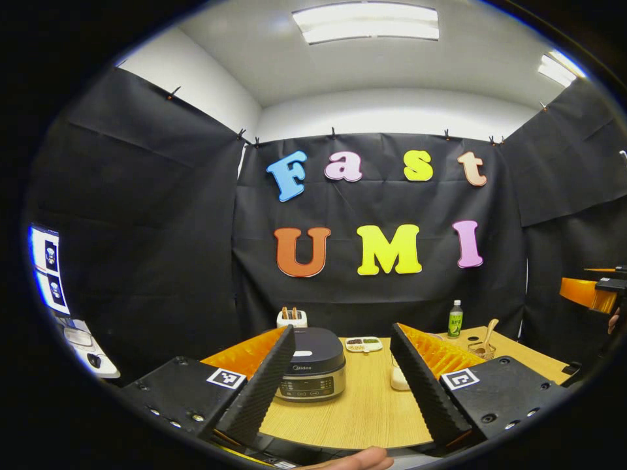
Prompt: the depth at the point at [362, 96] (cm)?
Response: 185.2cm.

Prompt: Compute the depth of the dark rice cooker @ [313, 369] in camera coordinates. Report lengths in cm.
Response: Maybe 34.9cm.

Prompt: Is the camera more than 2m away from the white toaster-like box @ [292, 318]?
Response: Nope

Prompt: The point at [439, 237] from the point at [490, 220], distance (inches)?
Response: Around 14.7in.

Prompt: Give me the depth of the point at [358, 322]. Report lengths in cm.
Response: Roughly 101.0cm from the viewpoint.

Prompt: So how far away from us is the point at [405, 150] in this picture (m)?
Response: Approximately 1.149m.

